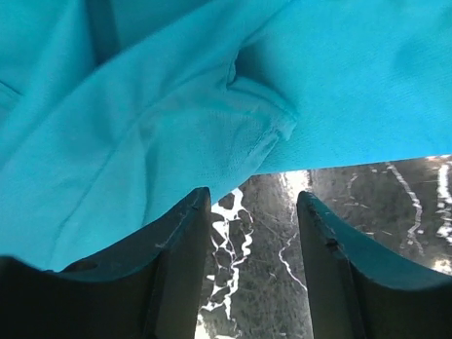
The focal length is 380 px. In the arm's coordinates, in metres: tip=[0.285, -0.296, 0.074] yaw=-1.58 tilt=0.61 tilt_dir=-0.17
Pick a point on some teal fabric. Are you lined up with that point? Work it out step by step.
Teal fabric: at (138, 59)
Going straight down, the gripper lands at: (246, 172)
Offset right in the picture ~ -0.044 m
Offset up in the picture ~ 0.054 m
Picture right, in the arm's axes = (cos(yaw), sin(yaw)) = (cos(-1.58), sin(-1.58)) = (-0.009, -1.000)
Picture up, in the arm's axes = (-sin(yaw), cos(yaw)) = (1.000, -0.009)
Move = offset right * picture right + offset up * picture up = -0.044 * (-0.009, -1.000) + 0.054 * (1.000, -0.009) = (0.054, 0.044) m
Target = tip + move = (0.285, -0.296) + (0.054, 0.044) = (0.339, -0.252) m
Distance to move = sqrt(0.054**2 + 0.044**2) = 0.070 m
Lined up (within 0.02 m)? 0.070 >= 0.02, so no
